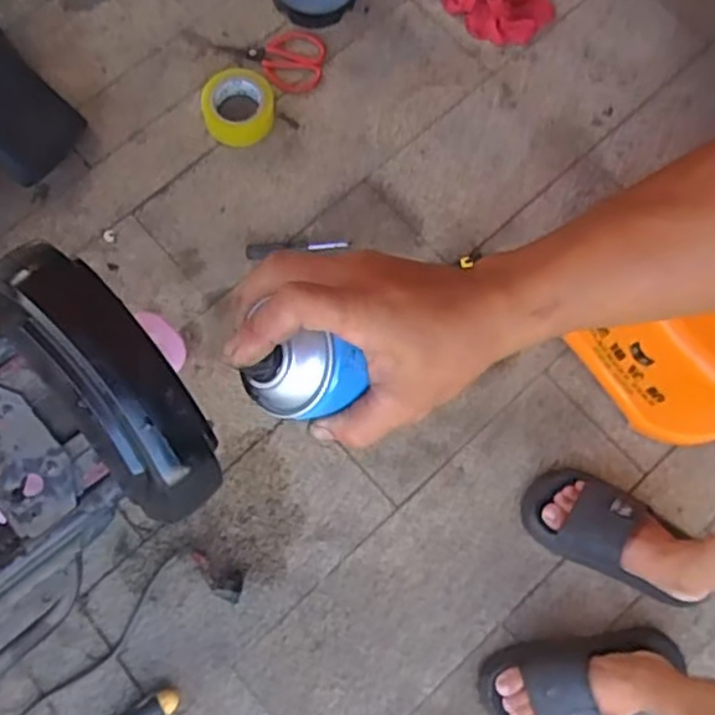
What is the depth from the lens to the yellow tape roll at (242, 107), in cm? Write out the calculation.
Edges: (238, 67), (238, 149)
Real span across the view ≈ 12.9 cm
Apparent span = 149 - 67 = 82 px
Focal length ≈ 760 px
Distance = focal length * real span / apparent span = 760 * 12.9 / 82 = 119.6 cm
